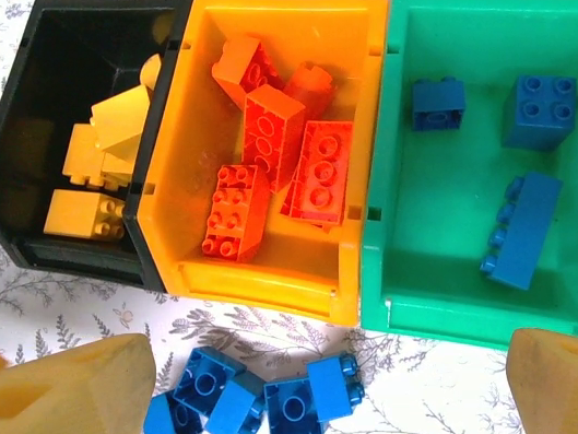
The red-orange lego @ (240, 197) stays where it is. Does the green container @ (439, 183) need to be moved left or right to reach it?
left
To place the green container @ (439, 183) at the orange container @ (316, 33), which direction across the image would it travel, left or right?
left
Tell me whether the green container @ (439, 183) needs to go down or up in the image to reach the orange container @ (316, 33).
up
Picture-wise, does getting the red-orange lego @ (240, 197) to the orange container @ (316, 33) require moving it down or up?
up
